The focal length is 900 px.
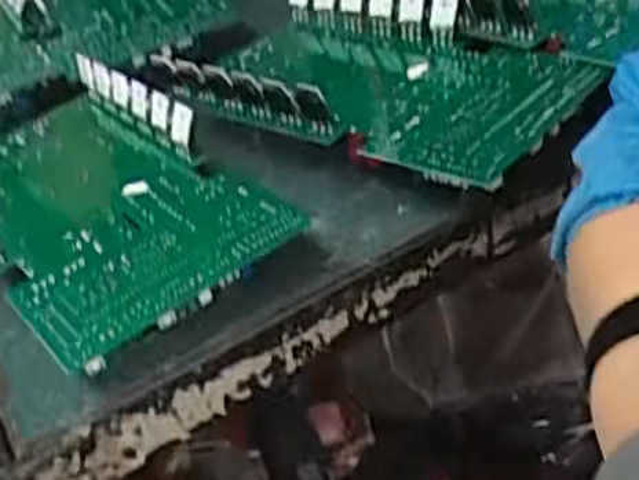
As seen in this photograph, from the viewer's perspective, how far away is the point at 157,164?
465mm

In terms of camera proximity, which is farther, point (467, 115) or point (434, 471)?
point (434, 471)

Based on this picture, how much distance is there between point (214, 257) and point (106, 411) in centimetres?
8.0

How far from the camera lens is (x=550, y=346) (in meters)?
0.747

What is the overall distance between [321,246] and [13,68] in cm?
26.4

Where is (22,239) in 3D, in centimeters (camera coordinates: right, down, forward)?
(-14.2, 0.0, 43.1)

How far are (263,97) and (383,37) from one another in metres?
0.127

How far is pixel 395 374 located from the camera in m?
0.740

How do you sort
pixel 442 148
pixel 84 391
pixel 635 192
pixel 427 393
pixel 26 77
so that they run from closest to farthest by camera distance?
pixel 635 192
pixel 84 391
pixel 442 148
pixel 26 77
pixel 427 393

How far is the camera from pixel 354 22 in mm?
568

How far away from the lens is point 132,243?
0.411 metres

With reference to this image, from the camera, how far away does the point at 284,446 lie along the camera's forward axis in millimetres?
745

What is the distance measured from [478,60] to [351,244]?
0.141 meters

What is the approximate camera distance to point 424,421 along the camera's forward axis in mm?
763

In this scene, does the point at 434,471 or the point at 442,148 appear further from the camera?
the point at 434,471

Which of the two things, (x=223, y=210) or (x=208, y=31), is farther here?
(x=208, y=31)

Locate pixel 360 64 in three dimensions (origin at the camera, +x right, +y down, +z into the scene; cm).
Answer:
(2.6, -11.0, 56.6)

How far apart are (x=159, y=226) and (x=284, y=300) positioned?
0.068 m

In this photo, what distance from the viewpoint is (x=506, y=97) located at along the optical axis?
46.3 cm

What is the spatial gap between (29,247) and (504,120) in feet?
0.780

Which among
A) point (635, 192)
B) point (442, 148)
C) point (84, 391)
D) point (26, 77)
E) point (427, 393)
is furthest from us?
point (427, 393)

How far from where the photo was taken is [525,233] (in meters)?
0.472

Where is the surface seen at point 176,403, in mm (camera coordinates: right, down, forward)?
(-63, 73, 400)
